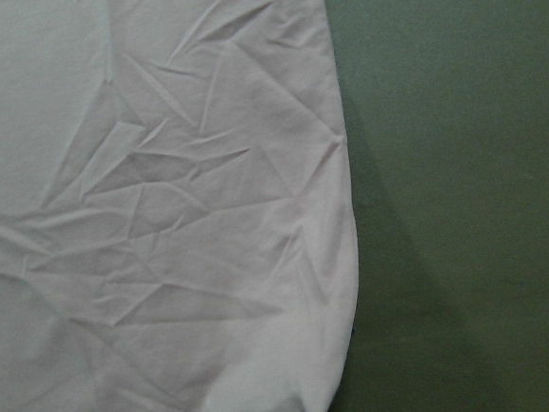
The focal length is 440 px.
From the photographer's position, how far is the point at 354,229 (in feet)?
0.66

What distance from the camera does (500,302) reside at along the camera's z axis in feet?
0.64

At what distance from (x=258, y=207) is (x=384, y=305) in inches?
2.89

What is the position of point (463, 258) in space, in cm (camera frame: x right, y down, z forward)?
(8.5, 2.3, 19.7)

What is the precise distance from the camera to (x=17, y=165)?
0.23 metres

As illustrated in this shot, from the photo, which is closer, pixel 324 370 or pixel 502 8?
pixel 324 370

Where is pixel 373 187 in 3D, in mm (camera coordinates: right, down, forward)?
(46, -8, 205)

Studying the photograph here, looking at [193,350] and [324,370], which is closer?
[324,370]

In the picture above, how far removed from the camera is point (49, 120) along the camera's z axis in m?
0.23

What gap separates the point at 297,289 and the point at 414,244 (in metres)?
0.06

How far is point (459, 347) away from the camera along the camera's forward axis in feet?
0.63

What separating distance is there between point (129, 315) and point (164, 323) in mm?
18

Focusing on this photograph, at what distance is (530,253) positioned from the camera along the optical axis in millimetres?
194

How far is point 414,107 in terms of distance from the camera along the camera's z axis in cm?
20.6

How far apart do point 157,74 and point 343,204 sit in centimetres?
11.3

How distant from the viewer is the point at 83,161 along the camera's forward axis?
8.71 inches

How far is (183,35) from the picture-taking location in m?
0.22

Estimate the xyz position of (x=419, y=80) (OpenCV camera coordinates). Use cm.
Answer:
(6.8, -5.9, 20.7)

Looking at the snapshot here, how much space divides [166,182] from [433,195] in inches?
4.97

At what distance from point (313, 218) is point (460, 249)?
0.07 metres
